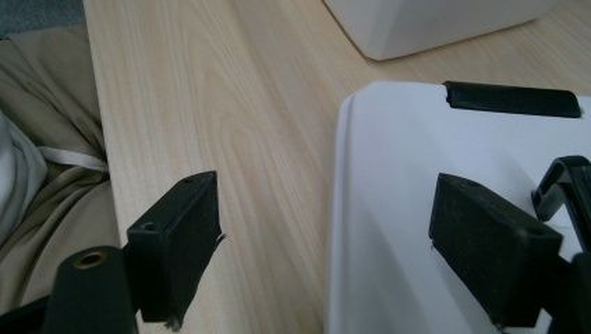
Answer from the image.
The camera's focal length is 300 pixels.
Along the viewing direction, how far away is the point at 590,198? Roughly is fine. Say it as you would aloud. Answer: Three inches
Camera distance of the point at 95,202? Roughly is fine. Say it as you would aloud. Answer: Ten inches
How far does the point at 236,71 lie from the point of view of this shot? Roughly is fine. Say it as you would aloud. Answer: Eight inches
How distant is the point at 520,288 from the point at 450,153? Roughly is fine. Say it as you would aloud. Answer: Four inches
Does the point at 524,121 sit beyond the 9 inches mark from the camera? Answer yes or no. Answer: No
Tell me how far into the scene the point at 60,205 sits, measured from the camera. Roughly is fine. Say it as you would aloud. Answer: Ten inches
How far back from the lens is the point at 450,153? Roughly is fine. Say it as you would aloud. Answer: Six inches
